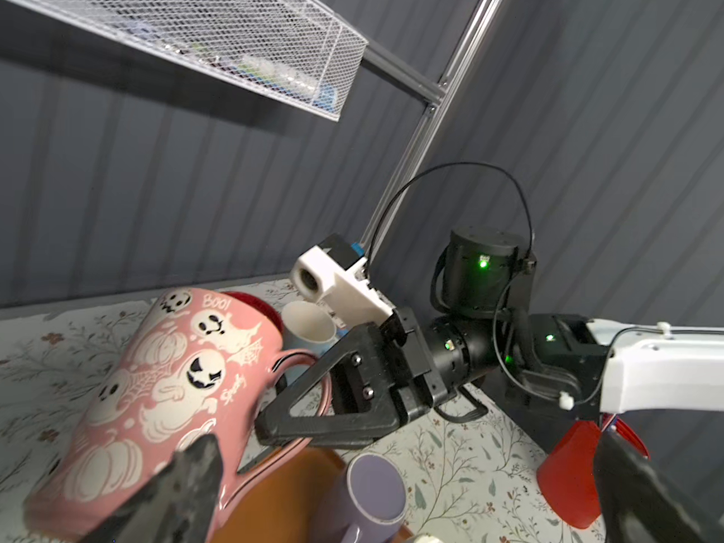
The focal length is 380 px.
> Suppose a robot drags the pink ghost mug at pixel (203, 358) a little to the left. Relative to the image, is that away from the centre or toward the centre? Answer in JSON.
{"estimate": "away from the centre"}
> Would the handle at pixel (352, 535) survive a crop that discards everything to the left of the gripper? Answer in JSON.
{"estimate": "no"}
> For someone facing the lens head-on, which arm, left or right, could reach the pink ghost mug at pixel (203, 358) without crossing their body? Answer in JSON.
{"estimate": "right"}
